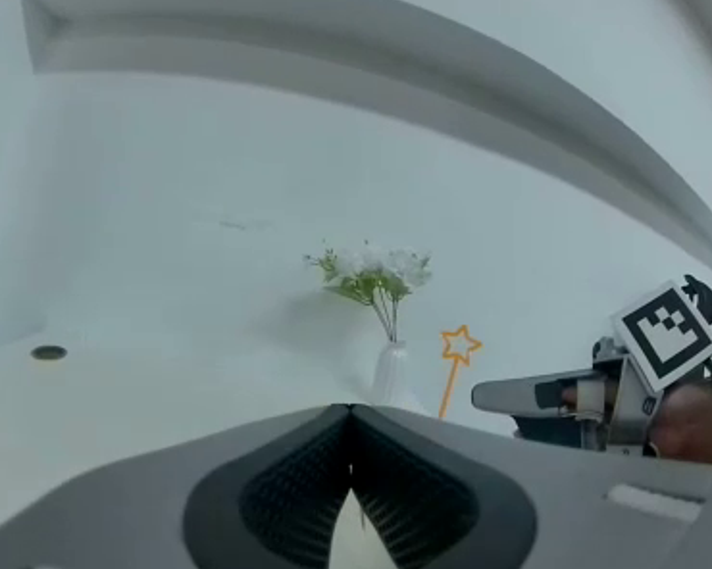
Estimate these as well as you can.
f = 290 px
Compare the surface at (x=437, y=68) with the surface at (x=179, y=87): which one is closer to the camera?
(1) the surface at (x=437, y=68)
(2) the surface at (x=179, y=87)

2

need distance the surface at (x=179, y=87) to the surface at (x=218, y=162)
(1) 872 mm
(2) 88 mm
(3) 406 mm
(4) 189 mm

4

Does the surface at (x=226, y=304) lie beyond 200 mm of the camera?
(1) Yes
(2) No

1

In this picture, how far from the camera is the surface at (x=218, y=162)?
(1) 1471 mm
(2) 487 mm
(3) 846 mm
(4) 280 mm

2

Along the viewing direction, how far away is the surface at (x=345, y=191)?
(1) 840 mm
(2) 548 mm
(3) 1288 mm

2

How far away from the viewer does the surface at (x=278, y=127) sit?
(1) 1483 mm
(2) 864 mm
(3) 503 mm
(4) 2546 mm

3

Has the surface at (x=301, y=220) got more than 1000 mm of space between it and the camera?
(1) No
(2) Yes

1

